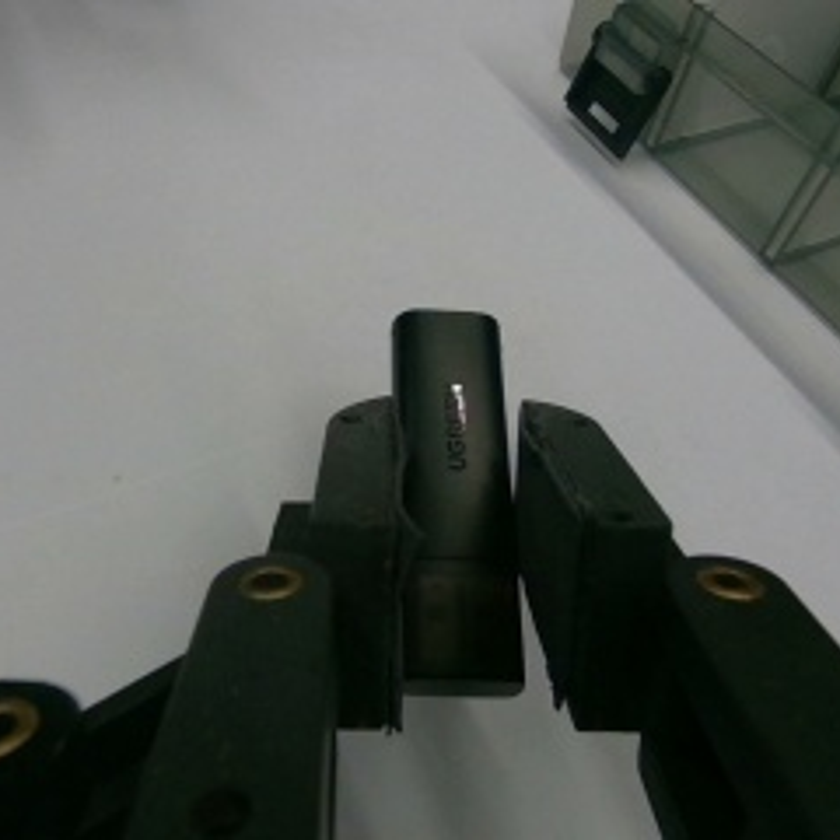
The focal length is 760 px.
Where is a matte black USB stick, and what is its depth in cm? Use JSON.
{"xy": [460, 617], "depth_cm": 8.4}
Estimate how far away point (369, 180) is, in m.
0.198
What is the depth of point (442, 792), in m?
0.115
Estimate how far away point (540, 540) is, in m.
0.082
